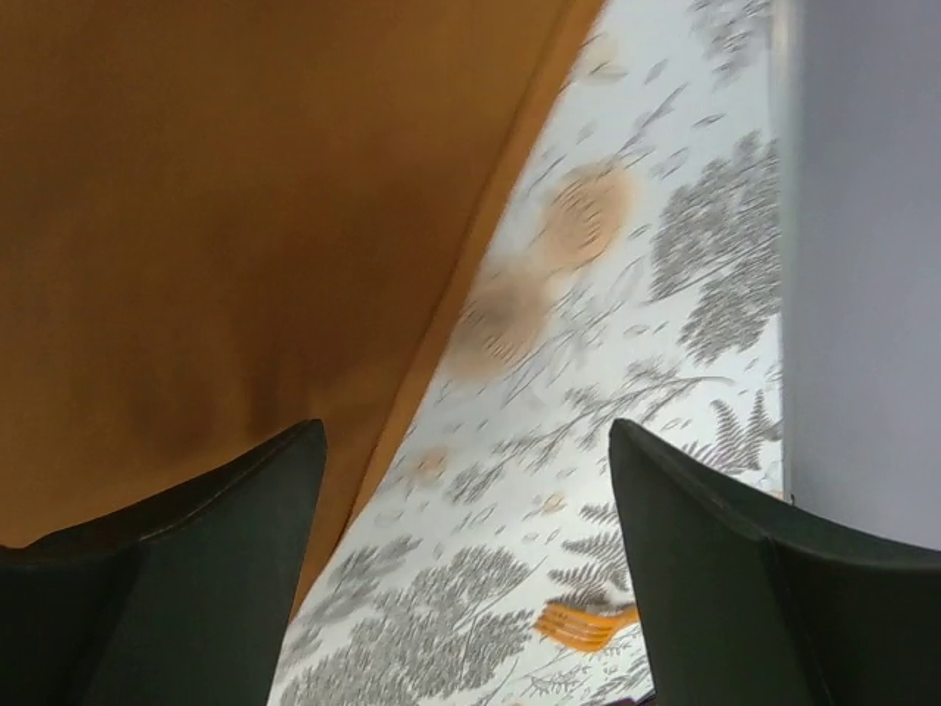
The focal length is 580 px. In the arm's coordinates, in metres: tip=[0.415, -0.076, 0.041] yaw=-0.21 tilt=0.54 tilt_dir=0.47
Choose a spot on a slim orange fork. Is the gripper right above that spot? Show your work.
Slim orange fork: at (582, 631)
Spot straight below the gripper: (426, 379)
Gap right in the image ≈ 0.080 m
Gap up in the image ≈ -0.180 m
Image right, in the arm's axes = (cos(yaw), sin(yaw)) = (cos(-0.21), sin(-0.21)) = (0.978, -0.208)
Image up, in the arm's axes = (-sin(yaw), cos(yaw)) = (0.208, 0.978)
Move = gap right · image right + gap up · image up = 0.080 · (0.978, -0.208) + (-0.180) · (0.208, 0.978) = (0.041, -0.193) m
Target = tip + move = (0.415, -0.076) + (0.041, -0.193) = (0.456, -0.269) m
Distance to move = √(0.041² + (-0.193)²) = 0.197 m
Lined up (within 0.02 m)? 0.197 ≥ 0.02, so no
